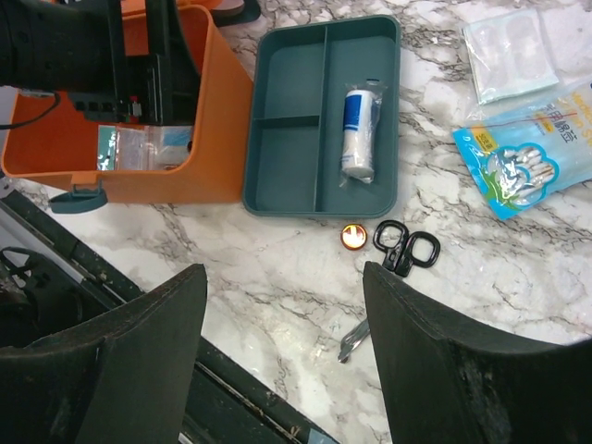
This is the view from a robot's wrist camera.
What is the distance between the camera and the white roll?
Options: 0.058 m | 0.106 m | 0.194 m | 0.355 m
0.355 m
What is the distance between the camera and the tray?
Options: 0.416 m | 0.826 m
0.416 m
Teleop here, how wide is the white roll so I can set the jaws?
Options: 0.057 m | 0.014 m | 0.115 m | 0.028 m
0.028 m
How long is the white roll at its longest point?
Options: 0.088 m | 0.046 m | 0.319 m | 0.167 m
0.088 m
